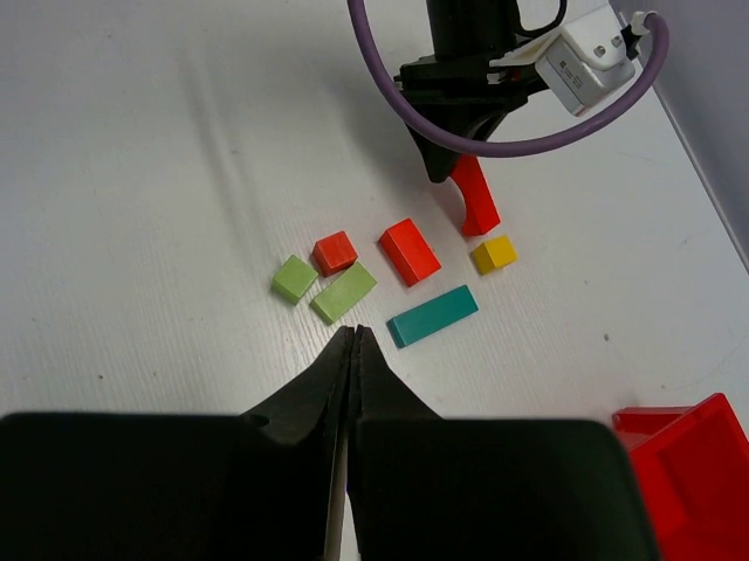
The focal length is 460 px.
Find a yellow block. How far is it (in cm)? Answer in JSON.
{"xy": [495, 254], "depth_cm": 39.4}
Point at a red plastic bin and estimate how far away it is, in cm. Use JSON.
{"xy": [687, 450], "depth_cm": 38.0}
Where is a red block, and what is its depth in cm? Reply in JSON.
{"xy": [404, 244], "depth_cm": 37.4}
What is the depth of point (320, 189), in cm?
39.4
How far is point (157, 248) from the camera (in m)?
0.346
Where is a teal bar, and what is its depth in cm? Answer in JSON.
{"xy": [457, 304], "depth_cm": 38.6}
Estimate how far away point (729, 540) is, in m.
0.355
